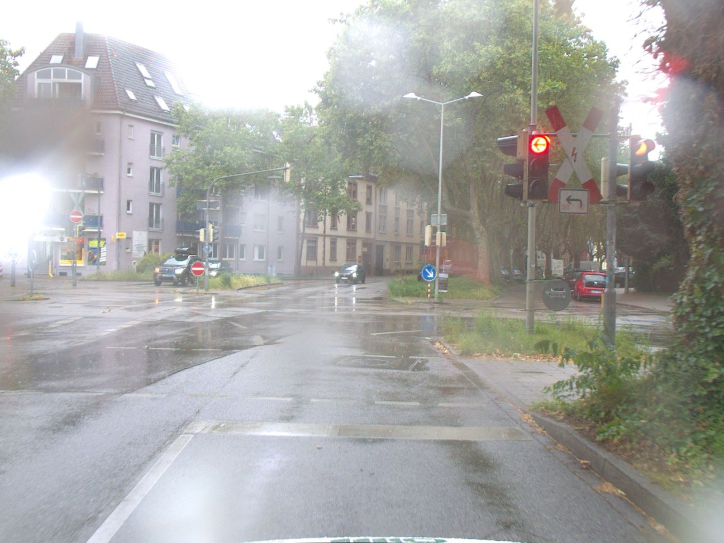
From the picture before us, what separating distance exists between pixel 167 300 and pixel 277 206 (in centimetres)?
4112

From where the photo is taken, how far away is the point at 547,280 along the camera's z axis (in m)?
9.87

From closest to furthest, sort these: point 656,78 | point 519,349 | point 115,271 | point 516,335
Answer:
point 656,78 → point 519,349 → point 516,335 → point 115,271

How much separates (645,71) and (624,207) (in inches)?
143

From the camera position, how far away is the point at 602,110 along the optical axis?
32.1ft

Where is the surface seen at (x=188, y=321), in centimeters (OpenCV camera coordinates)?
(-766, 212, 3219)

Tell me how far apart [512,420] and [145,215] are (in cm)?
5405

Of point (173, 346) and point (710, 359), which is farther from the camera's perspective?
point (173, 346)

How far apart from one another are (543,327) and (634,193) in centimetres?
488

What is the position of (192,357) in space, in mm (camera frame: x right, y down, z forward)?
(-7510, 3617, 32224)

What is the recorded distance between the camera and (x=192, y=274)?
32.4 meters

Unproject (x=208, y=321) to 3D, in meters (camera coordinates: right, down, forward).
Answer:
(-6.89, 2.15, 32.64)

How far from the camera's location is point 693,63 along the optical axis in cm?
600

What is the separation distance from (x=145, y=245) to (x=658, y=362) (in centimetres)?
5503

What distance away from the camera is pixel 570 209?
9.77 m

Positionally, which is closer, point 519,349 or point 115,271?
point 519,349

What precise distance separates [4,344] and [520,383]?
8320 mm

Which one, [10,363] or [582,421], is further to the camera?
[10,363]

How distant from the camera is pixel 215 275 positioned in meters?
37.4

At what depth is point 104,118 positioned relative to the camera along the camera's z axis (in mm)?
55110

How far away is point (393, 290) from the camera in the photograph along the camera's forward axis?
3554 centimetres

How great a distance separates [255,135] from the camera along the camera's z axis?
2174 inches

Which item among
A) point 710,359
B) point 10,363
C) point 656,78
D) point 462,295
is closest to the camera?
point 710,359
